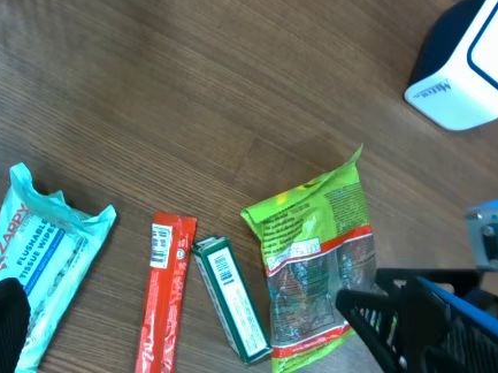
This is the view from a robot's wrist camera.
> What left/right and up/down correction puts the green box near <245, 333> dead ahead of the jaws, in inches? Use a full sentence.
In the plane perpendicular to the gripper's axis, the tool must move to align with the green box by 0.9 in to the right and 6.4 in down.
> Robot, how far forward along the approach axis is the bag near <41, 248> from your fingertips, in inches? Use a full sentence.
The axial distance from the jaws to the bag near <41, 248> is 4.8 in.
> from the fingertips, is the green snack packet near <309, 223> under 14 in away
Answer yes or no.
yes
> Does the bag near <41, 248> lie left or right of the jaws? Use a full sentence.
To bring the tool in line with the bag near <41, 248>, nudge it left.
> Moving forward 3 in along where it's aimed, does the hand stay short of the green box? Answer yes or no.
yes
